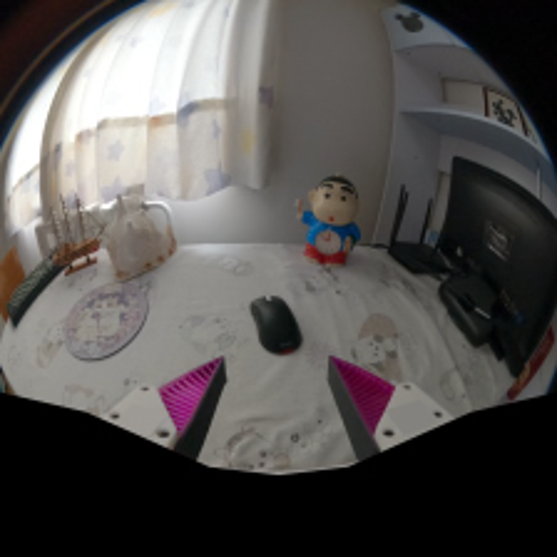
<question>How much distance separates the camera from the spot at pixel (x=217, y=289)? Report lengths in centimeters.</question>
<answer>43.6</answer>
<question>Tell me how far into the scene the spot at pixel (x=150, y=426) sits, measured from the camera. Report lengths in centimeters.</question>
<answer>6.0</answer>
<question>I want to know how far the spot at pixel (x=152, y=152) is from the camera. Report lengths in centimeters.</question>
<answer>53.5</answer>
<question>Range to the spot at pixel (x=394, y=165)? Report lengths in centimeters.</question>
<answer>67.2</answer>
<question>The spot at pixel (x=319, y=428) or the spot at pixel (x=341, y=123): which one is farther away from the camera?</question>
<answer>spot at pixel (x=341, y=123)</answer>
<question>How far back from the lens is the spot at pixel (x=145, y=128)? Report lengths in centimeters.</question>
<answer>53.2</answer>
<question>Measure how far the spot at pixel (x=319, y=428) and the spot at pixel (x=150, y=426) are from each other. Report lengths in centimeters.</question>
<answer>23.2</answer>
